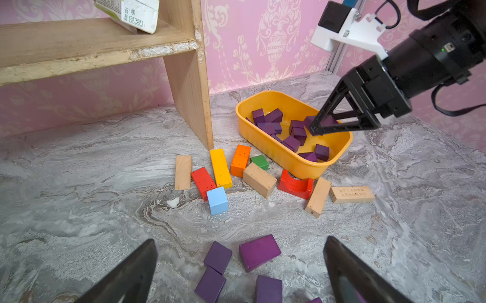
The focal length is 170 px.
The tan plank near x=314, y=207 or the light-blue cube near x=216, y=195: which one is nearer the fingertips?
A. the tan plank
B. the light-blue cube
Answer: B
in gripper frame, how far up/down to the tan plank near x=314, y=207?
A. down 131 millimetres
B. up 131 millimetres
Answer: A
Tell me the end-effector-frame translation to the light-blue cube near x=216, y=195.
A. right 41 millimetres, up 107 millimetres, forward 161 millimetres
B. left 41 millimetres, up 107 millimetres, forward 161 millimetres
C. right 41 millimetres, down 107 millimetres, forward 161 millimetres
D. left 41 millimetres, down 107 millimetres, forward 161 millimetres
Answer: D
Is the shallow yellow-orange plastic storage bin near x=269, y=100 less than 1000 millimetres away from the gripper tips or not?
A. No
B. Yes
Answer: B
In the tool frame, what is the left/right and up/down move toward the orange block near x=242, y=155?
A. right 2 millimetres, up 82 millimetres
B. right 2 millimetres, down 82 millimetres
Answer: B
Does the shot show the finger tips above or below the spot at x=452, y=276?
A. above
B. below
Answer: A
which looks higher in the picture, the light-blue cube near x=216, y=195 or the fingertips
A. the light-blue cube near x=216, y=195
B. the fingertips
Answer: A
